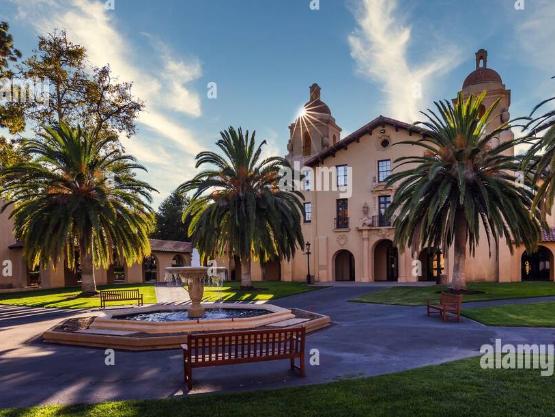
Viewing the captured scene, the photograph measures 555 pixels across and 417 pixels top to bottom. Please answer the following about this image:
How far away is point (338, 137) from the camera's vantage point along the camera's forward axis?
45.9 m

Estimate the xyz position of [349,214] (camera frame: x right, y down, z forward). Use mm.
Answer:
(6665, 600, 36240)

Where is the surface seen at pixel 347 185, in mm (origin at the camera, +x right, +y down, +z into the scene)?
(6447, -2074, 36442)

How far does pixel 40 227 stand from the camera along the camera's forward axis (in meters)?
23.7

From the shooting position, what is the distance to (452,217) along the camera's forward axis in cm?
2003

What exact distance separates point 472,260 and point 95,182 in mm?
27086

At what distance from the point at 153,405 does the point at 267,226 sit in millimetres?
20627

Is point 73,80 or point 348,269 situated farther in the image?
point 348,269

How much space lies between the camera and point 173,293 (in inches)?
1088

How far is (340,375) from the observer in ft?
23.8

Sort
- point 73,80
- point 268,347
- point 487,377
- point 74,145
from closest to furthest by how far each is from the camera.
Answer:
point 487,377
point 268,347
point 74,145
point 73,80

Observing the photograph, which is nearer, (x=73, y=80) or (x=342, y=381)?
(x=342, y=381)

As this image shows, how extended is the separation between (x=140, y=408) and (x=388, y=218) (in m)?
21.9

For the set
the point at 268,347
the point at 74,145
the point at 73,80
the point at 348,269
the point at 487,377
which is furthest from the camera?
the point at 348,269

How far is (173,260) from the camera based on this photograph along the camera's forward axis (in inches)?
1765

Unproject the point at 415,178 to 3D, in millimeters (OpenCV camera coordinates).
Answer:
(8283, -1809, 23482)

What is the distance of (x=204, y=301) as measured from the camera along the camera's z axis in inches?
794

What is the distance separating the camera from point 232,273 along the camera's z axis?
45493mm

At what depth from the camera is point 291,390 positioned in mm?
6461

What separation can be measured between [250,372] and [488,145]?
25.1m

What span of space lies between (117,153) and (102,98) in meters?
5.29

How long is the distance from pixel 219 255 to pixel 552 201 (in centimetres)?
2016
